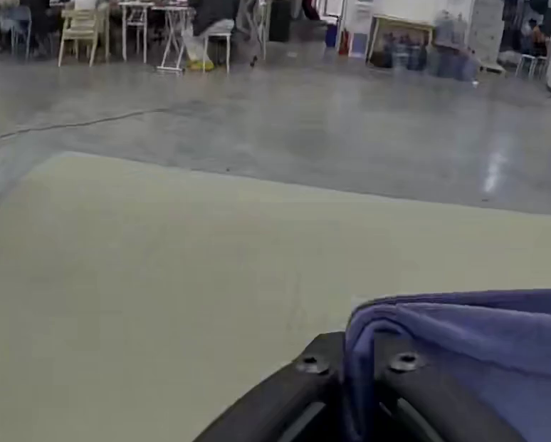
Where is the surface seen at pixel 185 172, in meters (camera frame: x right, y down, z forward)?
(-0.265, -0.135, 1.172)

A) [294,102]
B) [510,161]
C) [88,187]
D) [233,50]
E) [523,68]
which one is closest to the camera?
[88,187]

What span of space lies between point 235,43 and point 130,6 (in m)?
1.451

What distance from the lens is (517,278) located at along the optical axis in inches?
30.87

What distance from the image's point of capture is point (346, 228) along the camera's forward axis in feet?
3.127

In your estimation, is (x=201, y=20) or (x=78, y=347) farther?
(x=201, y=20)

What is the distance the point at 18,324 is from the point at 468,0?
6951 millimetres

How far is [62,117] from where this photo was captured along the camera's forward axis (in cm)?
303.7

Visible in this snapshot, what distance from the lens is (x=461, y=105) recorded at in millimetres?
4165

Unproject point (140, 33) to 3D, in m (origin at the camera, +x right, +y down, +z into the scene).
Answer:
(-1.921, -2.434, 4.961)

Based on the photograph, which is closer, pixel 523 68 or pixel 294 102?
pixel 294 102

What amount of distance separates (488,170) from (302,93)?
6.764ft

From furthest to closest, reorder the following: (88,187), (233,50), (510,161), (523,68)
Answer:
(523,68), (233,50), (510,161), (88,187)

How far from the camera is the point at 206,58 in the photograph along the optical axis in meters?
4.402

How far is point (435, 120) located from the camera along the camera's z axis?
361.0cm

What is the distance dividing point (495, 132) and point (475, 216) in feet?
9.896

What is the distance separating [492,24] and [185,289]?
705.0 centimetres

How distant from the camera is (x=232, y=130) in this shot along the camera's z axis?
3002 millimetres

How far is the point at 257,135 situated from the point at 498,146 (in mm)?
2105

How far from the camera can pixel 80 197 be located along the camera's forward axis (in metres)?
1.010

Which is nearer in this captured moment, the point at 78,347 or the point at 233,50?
the point at 78,347

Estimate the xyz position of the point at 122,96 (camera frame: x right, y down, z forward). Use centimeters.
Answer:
(-147.4, -111.0, 357.0)

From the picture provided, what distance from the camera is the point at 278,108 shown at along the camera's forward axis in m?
3.540
